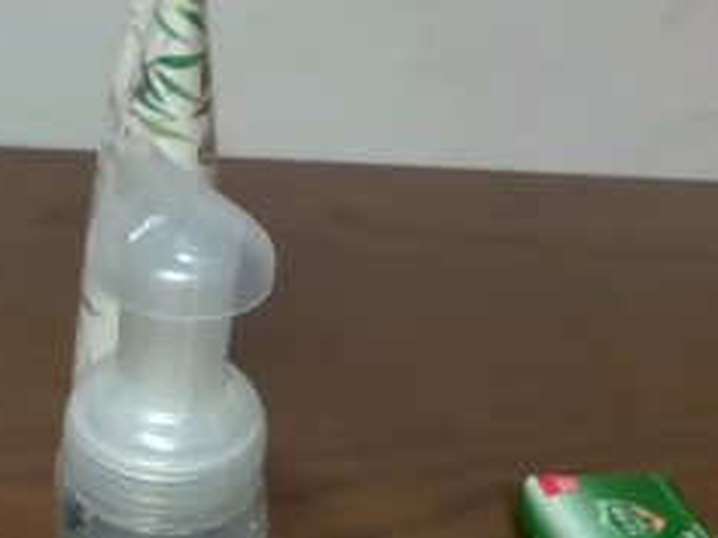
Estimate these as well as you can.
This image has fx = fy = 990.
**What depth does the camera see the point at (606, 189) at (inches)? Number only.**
26.4

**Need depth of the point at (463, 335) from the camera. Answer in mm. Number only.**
484

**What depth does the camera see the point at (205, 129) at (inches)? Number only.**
10.1

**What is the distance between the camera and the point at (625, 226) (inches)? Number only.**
24.5

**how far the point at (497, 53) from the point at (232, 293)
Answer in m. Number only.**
0.480

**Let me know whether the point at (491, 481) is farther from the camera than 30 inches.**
Nope.

